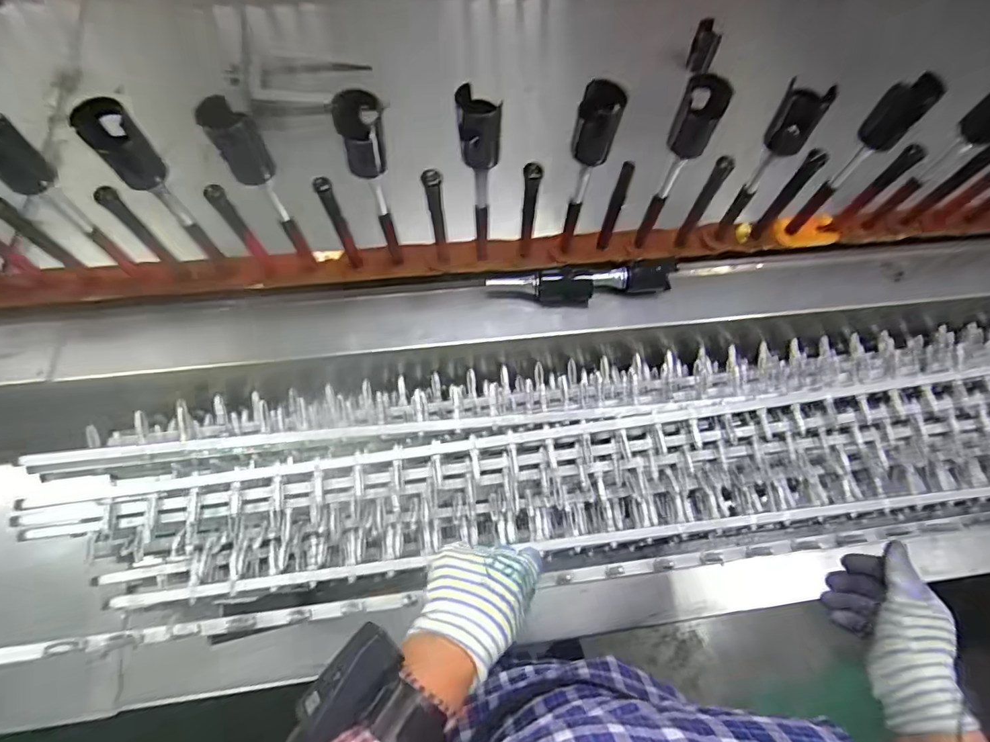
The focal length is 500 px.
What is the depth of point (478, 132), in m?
0.454
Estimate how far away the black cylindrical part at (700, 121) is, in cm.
47.8
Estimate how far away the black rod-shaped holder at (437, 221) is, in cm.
57.5
